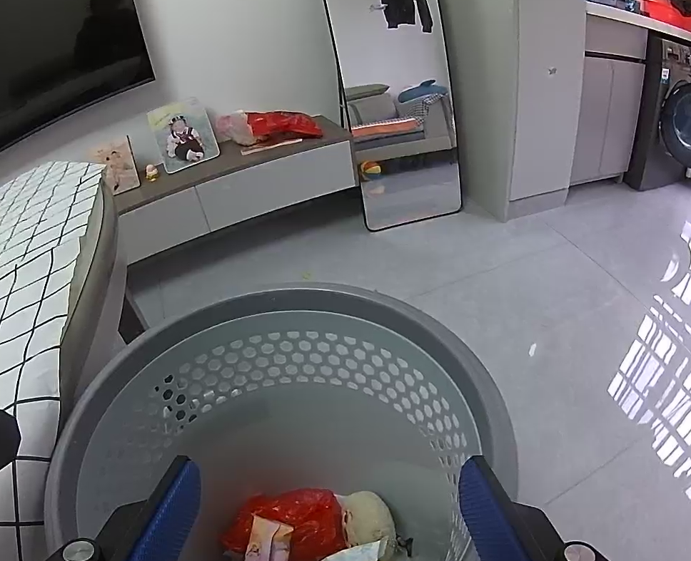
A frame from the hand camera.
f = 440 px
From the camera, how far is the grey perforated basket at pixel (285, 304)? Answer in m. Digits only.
0.31
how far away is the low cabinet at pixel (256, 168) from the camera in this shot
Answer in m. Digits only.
1.37
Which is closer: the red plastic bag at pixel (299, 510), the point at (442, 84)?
red plastic bag at pixel (299, 510)
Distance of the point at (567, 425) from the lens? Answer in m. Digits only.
0.93
